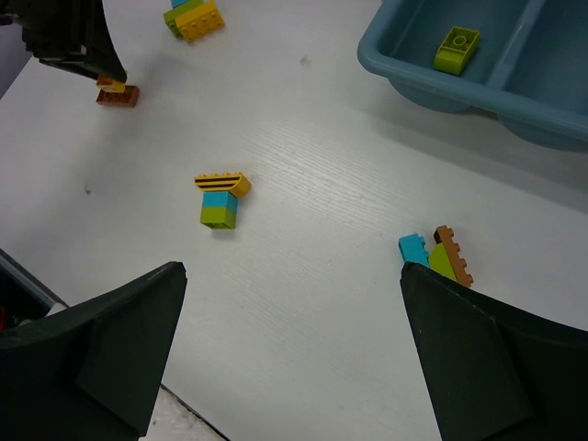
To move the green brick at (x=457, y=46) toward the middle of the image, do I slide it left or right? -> Left.
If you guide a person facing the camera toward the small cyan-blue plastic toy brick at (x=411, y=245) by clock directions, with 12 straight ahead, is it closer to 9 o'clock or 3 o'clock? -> 9 o'clock.
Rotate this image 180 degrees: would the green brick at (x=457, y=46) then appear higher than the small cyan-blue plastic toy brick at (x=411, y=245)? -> No.
